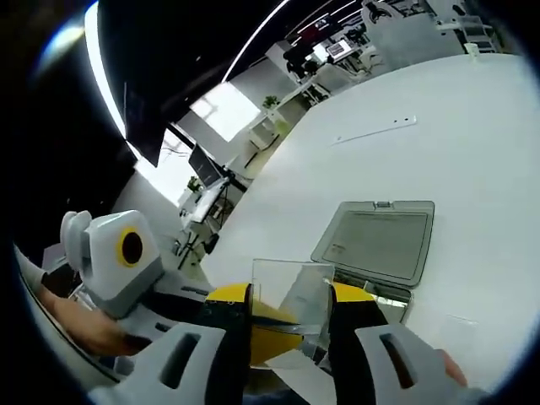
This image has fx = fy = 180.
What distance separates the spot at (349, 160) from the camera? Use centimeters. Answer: That's 42 centimeters.
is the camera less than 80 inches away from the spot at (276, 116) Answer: Nope
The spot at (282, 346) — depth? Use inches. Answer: 4 inches.
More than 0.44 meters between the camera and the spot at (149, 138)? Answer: Yep
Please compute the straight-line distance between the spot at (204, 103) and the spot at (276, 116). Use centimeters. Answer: The distance is about 200 centimeters.
